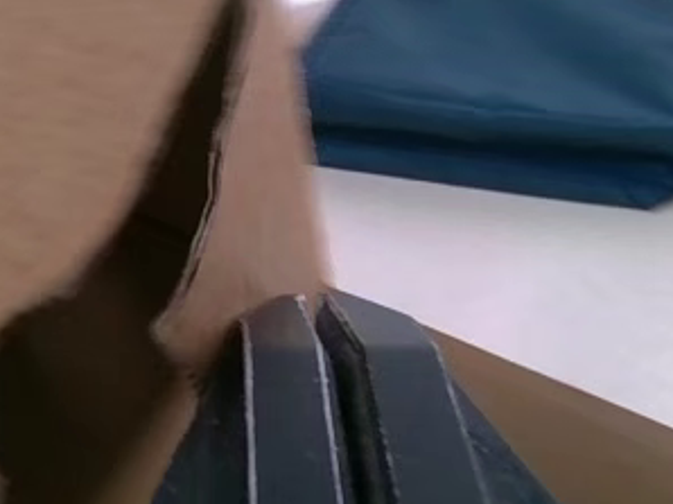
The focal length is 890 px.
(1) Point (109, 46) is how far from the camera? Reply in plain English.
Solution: Somewhere near 8.7cm.
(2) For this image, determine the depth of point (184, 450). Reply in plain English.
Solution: Close to 6.8cm.
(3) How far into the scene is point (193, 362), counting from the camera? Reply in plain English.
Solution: 8.3cm, roughly.
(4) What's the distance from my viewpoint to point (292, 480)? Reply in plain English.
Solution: Roughly 6.3cm.
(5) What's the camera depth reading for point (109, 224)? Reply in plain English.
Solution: The depth is 8.3cm.
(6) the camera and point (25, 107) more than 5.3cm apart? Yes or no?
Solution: Yes.
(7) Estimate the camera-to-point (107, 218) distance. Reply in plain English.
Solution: 8.4cm.
